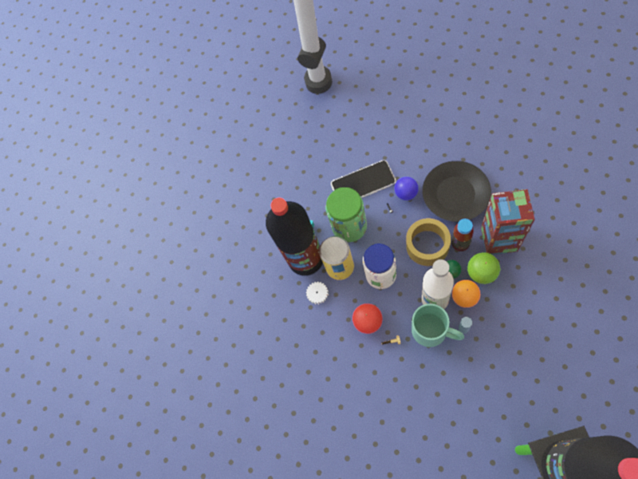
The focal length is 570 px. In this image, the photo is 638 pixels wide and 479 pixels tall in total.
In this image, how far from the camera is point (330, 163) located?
1438 mm

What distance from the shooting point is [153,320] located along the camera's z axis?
1355 millimetres

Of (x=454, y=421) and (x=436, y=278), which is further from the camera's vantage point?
(x=454, y=421)

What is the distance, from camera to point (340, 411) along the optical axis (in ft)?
3.996

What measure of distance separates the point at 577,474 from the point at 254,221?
0.899 m

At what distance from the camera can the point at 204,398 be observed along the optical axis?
1270 mm

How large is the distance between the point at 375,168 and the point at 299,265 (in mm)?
330

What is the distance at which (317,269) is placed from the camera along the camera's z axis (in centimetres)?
133.3

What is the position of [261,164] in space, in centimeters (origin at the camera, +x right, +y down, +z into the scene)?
(-15.0, -19.3, 146.6)

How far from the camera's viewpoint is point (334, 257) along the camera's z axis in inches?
47.87

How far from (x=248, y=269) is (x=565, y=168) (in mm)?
793

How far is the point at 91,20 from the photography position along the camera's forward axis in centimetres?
173.6

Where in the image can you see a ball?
[406, 188]

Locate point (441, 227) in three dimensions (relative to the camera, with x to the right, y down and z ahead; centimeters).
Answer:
(27.8, -2.6, 128.3)

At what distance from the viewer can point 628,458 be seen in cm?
69.4

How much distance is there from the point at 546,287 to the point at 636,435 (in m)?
0.334

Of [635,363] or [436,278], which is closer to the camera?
[436,278]

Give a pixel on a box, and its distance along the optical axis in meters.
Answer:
(507, 221), 1.119 meters

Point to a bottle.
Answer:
(462, 235)

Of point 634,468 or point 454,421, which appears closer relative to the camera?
point 634,468
